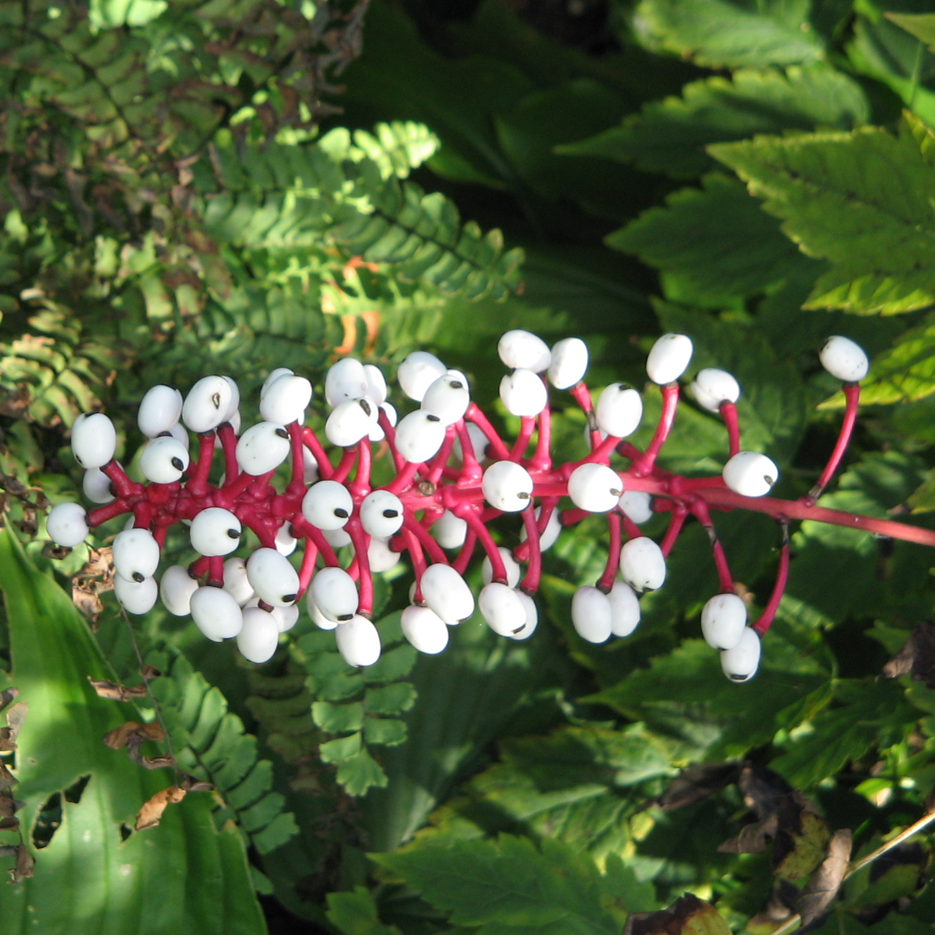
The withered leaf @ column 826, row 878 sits 0.242 meters from the camera.
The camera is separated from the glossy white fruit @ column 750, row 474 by 0.215 meters.
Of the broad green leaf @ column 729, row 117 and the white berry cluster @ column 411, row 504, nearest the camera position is the white berry cluster.
